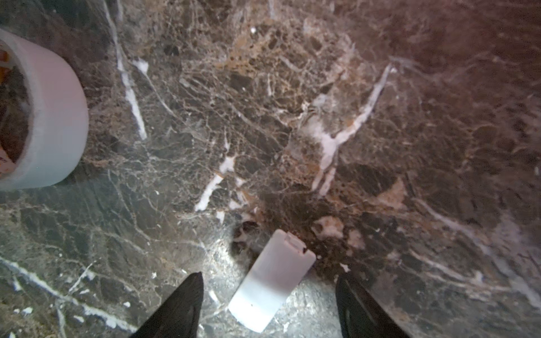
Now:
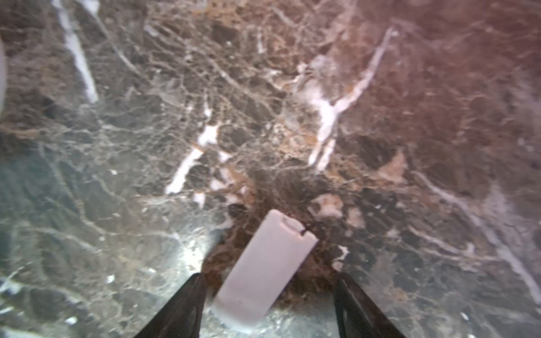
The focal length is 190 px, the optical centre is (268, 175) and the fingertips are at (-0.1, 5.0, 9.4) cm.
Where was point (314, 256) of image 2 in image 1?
[317, 271]
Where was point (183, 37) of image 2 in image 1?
[208, 86]
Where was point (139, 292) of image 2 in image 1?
[174, 287]
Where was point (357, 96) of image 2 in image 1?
[356, 129]
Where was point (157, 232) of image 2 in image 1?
[188, 241]
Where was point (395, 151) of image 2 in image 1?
[395, 179]
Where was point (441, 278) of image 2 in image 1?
[446, 304]
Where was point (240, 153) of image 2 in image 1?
[253, 179]
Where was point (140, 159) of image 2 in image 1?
[176, 183]
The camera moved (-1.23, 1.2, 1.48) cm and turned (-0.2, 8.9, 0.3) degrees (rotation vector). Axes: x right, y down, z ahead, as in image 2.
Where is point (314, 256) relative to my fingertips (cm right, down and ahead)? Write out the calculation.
Same point in image 1: (317, 271)
Lens distortion: small
Without the rotation = (317, 271) rotated by (0.2, -8.9, -0.3) degrees = (287, 267)
Parallax in x = 287 − 314 = -27 px
Pixels from centre = 287 − 268 = 19 px
Depth = (focal length × move right − pixels from centre × move ahead) ÷ parallax = (190 × (-1.23) − 19 × 1.48) ÷ (-27) = (-233.7 − 28.12) ÷ (-27) = -261.82 ÷ (-27) = 9.7 cm
Right of the camera ≈ 2.4 cm
Down from the camera ≈ 3.9 cm
Offset = (right, down, depth) − fingertips = (2.4, 3.9, 9.7) − (-0.1, 5.0, 9.4) = (2.5, -1.1, 0.3) cm
Between the fingers? maybe
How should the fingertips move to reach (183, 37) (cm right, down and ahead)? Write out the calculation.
Same point in image 1: (208, 86)
Lens distortion: small
Without the rotation = (208, 86) rotated by (0.2, -8.9, -0.3) degrees = (173, 80)
Parallax in y = 80 − 37 = 43 px
Pixels from centre = 80 − 175 = -95 px
Depth = (focal length × move down − pixels from centre × move ahead) ÷ parallax = (190 × 1.2 − (-95) × 1.48) ÷ 43 = (228 − (-140.6)) ÷ 43 = 368.6 ÷ 43 = 8.6 cm
Right of the camera ≈ -3.8 cm
Down from the camera ≈ -5.9 cm
Offset = (right, down, depth) − fingertips = (-3.8, -5.9, 8.6) − (-0.1, 5.0, 9.4) = (-3.7, -10.9, -0.8) cm
Between the fingers? no
